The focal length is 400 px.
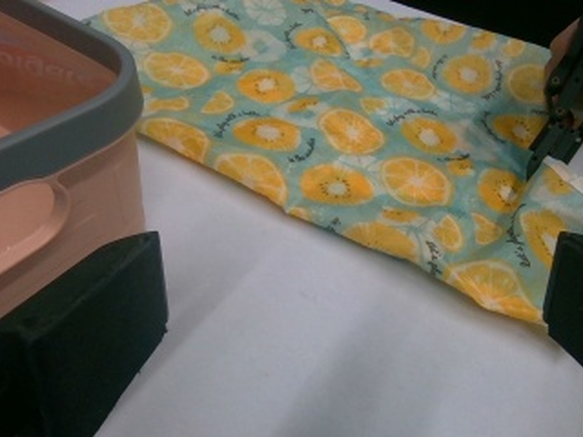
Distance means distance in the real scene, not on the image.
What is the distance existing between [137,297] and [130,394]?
0.330 ft

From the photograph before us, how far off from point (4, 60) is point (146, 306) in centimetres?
20.0

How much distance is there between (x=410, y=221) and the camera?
22.5 centimetres

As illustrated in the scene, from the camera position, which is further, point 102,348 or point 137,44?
point 137,44

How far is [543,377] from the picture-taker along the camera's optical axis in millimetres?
176

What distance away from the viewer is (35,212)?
0.680 feet

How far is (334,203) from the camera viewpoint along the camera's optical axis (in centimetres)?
23.5

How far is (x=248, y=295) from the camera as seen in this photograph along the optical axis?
0.625 feet

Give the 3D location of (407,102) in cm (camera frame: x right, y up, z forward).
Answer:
(9.9, 9.9, 33.2)

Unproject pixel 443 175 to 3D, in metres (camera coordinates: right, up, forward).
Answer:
(0.106, 0.030, 0.268)

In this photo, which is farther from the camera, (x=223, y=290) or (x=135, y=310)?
(x=223, y=290)

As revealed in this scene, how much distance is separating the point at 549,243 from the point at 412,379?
0.109 meters

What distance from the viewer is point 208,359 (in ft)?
0.550

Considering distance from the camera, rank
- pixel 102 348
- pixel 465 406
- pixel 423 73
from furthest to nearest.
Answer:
1. pixel 423 73
2. pixel 465 406
3. pixel 102 348

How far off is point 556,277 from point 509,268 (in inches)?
5.20

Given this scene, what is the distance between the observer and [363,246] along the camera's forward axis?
21.9 centimetres

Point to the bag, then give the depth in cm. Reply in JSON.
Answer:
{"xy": [343, 137], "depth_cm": 28.2}

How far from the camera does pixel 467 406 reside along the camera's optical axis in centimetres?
16.3
